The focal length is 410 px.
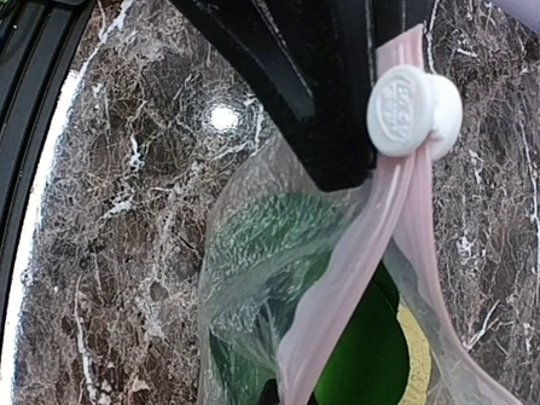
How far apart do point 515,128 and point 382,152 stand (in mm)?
558

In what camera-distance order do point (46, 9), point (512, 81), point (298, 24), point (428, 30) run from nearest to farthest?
point (298, 24) → point (46, 9) → point (428, 30) → point (512, 81)

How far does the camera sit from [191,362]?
33.9 cm

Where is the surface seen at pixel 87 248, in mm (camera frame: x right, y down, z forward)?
(-153, 39, 324)

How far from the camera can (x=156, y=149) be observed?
13.89 inches

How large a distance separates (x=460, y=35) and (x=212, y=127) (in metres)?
0.380

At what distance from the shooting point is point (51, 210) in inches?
12.49

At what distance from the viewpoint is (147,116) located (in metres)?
0.354

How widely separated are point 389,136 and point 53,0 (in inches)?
15.27

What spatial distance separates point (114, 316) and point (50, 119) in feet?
0.586

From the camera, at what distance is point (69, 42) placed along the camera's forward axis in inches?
13.23

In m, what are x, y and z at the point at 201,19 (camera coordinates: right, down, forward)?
(-0.016, -0.042, 0.088)

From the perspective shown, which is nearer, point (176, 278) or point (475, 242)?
point (176, 278)

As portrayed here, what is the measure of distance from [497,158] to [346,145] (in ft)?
1.652

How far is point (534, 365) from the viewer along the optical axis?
475 millimetres

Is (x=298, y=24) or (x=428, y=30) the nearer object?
(x=298, y=24)

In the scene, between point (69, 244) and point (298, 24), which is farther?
point (69, 244)

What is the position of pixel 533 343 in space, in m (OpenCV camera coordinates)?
(0.366, 0.203, 0.476)

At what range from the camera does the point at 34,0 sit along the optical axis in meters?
0.325

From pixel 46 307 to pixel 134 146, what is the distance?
15.9 cm

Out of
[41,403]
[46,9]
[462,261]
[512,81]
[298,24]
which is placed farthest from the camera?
[512,81]

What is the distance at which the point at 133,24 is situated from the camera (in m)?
0.358

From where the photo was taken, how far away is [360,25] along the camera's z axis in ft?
0.216
